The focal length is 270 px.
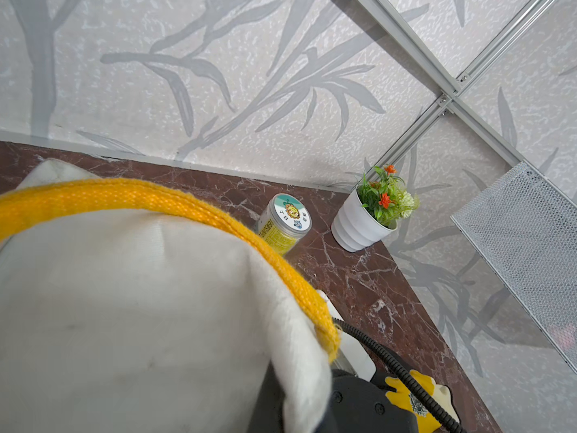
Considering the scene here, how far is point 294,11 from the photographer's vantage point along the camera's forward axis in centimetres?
43.0

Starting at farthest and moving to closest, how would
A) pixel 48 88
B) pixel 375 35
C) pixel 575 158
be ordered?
pixel 575 158
pixel 375 35
pixel 48 88

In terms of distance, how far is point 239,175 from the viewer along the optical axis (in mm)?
615

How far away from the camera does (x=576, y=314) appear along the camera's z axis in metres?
0.53

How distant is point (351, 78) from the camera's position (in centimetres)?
58.4

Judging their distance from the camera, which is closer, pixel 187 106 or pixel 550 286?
pixel 187 106

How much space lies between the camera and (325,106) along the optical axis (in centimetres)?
61.2

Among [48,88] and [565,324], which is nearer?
[48,88]

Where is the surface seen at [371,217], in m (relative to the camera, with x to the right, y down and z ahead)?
(0.179, 0.002, 0.585)

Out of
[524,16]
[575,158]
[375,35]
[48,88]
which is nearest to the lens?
[48,88]

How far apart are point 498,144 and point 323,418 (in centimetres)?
82.3

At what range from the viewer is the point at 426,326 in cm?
67.2

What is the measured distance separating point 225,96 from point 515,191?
641 millimetres

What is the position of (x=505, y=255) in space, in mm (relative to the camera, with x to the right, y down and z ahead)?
(482, 80, 596)

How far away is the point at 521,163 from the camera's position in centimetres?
58.7

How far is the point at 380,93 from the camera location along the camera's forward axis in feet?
2.15

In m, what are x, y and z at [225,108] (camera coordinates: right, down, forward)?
(-0.118, -0.188, 0.508)

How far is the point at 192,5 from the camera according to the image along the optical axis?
36.9 centimetres

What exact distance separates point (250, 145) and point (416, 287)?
0.62 m

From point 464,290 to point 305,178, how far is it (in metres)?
0.52

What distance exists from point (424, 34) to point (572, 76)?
35.0 centimetres

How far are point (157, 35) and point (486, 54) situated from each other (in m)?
0.77

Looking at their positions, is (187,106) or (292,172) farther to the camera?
(292,172)
